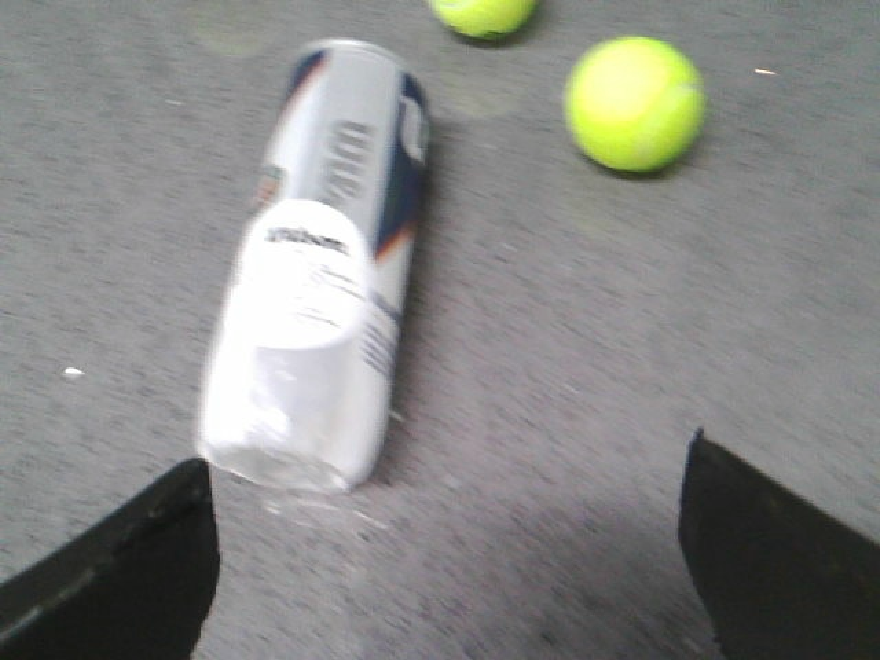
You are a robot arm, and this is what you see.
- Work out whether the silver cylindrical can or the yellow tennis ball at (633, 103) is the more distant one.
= yellow tennis ball
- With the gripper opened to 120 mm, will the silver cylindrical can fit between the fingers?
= yes
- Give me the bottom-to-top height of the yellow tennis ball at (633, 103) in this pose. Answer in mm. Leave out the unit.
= 62
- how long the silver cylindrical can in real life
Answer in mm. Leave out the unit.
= 217
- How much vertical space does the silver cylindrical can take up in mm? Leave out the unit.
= 73
